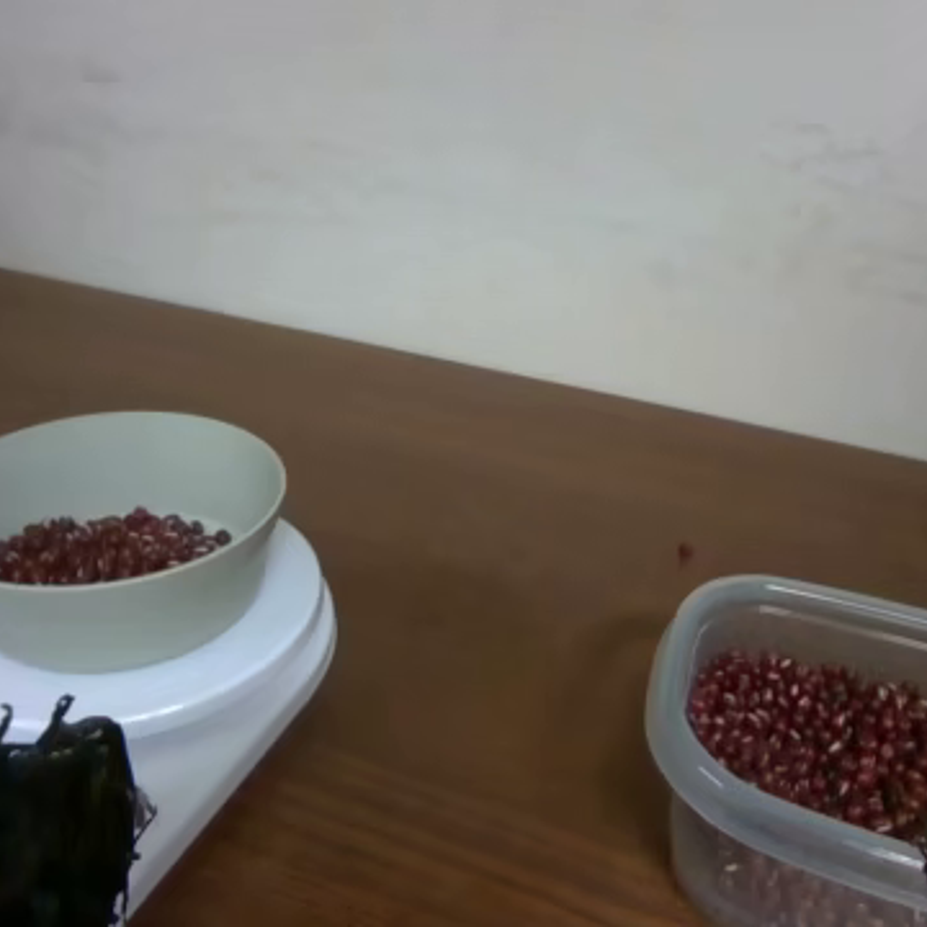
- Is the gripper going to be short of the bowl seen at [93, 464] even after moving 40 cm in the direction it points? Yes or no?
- No
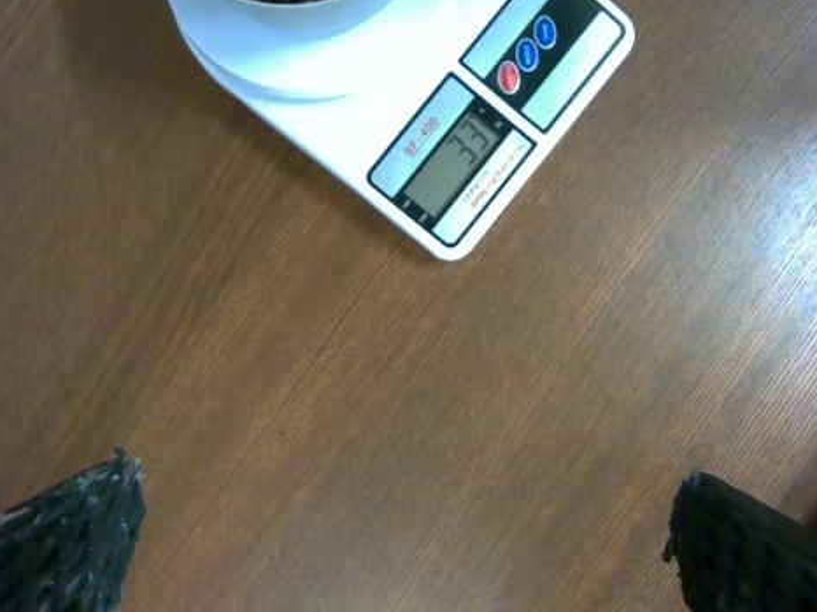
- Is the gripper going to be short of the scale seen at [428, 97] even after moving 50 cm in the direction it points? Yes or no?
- No
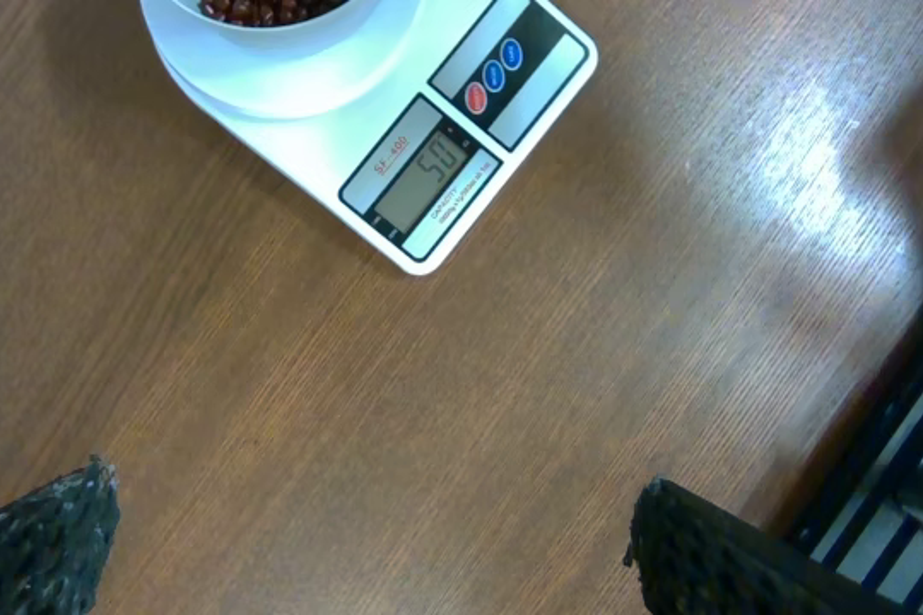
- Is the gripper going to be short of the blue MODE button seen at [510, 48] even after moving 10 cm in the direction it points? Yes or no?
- Yes
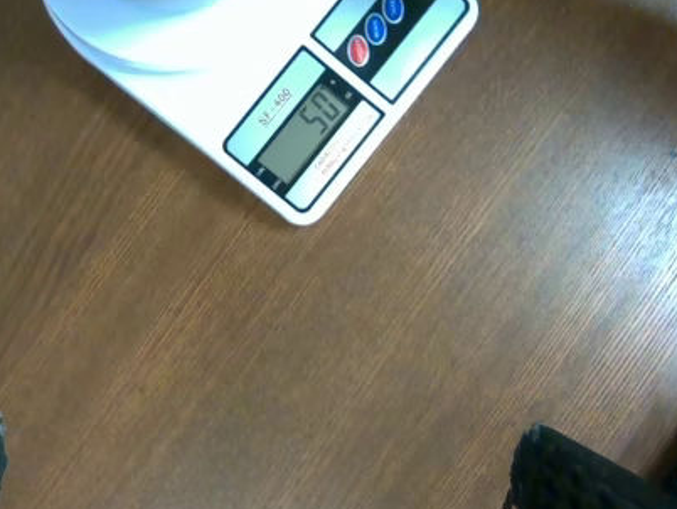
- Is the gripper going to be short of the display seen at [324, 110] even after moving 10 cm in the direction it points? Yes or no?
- Yes
